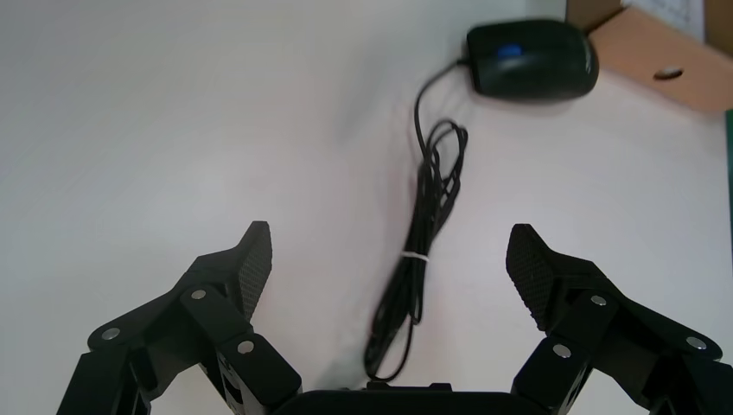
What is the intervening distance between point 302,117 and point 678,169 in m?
0.336

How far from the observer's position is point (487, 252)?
27.2 centimetres

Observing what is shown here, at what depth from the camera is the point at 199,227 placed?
226 mm

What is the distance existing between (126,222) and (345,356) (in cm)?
15.2

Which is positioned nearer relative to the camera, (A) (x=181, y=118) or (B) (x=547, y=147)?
(A) (x=181, y=118)

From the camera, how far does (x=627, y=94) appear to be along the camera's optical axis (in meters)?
0.337

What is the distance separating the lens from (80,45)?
228 mm

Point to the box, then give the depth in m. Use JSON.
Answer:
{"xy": [666, 61], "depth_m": 0.314}

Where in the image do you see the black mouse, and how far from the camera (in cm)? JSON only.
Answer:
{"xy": [532, 58], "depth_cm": 27.8}

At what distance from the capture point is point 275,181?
242 mm

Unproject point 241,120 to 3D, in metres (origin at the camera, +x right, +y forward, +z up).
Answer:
(-0.083, 0.245, 0.059)

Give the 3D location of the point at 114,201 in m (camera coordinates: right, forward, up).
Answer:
(-0.148, 0.217, 0.006)

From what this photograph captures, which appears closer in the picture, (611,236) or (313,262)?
(313,262)

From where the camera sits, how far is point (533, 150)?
29.8 centimetres

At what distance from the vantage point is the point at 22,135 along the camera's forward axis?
0.694ft

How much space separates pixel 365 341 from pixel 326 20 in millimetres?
226

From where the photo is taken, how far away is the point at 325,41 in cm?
27.0

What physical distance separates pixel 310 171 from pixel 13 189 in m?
0.164

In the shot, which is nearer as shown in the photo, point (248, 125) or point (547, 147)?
point (248, 125)
